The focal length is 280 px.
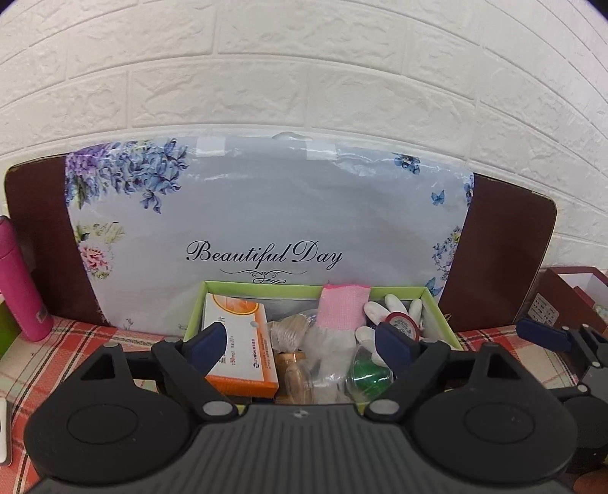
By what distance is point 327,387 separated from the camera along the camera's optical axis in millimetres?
257

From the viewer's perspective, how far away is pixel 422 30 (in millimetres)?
211

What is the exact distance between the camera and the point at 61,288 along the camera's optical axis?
0.31 metres

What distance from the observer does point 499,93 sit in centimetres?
24.4

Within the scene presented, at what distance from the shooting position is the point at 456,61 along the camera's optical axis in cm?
22.8

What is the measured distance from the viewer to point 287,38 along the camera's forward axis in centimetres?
21.8

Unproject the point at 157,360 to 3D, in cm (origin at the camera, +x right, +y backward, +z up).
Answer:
(-4.8, -8.2, -3.5)

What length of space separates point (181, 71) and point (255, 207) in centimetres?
16.9

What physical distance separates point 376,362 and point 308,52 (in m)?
0.32

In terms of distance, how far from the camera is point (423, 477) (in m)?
0.04

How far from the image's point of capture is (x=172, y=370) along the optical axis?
75mm

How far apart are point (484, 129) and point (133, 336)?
0.54 metres

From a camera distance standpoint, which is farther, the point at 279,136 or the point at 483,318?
the point at 483,318

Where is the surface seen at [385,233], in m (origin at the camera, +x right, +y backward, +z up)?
(0.096, -0.304, 0.026)

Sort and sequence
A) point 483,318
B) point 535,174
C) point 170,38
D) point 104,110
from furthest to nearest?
1. point 483,318
2. point 535,174
3. point 104,110
4. point 170,38

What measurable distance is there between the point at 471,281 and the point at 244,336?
0.32 m

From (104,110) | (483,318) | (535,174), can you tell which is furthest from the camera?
(483,318)

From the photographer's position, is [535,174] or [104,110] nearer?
[104,110]

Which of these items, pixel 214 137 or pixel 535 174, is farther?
pixel 535 174

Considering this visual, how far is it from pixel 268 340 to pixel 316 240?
4.60 inches

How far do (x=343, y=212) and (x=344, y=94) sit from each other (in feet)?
0.41

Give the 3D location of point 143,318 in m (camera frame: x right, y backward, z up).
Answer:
(-0.217, -0.344, -0.085)

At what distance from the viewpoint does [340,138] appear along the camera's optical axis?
0.27m
